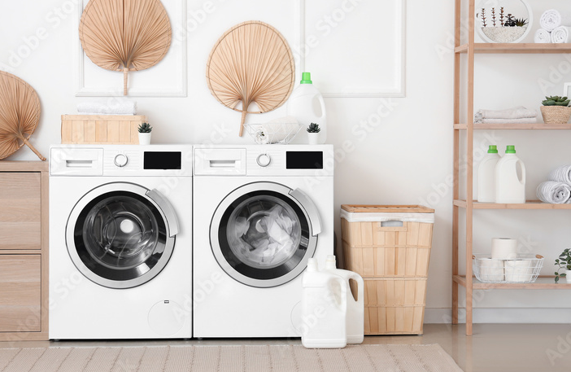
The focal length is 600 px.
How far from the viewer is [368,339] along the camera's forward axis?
3.01 metres

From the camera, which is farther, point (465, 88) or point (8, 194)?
point (465, 88)

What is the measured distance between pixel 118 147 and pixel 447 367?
1.77 metres

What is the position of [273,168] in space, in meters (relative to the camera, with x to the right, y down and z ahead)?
(-0.06, -0.09, 2.88)

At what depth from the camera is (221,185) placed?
2.88 metres

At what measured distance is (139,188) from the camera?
2822 mm

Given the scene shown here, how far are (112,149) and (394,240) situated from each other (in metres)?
1.45

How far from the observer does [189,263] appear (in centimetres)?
287

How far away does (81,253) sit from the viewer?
283cm

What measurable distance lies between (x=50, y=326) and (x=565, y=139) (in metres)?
2.90

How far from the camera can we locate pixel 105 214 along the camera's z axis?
2872mm

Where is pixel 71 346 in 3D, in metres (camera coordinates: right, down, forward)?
(-1.01, 0.75, 2.82)

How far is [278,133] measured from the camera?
3040 millimetres

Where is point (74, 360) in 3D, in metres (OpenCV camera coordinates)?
(-0.92, 0.76, 2.61)

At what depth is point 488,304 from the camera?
3424 millimetres

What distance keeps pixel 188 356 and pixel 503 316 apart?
178 centimetres

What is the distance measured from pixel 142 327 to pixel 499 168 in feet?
6.50

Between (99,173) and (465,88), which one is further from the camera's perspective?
(465,88)

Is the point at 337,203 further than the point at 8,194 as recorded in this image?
Yes

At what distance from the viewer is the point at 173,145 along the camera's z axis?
9.40 ft

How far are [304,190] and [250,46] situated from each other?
0.92 metres
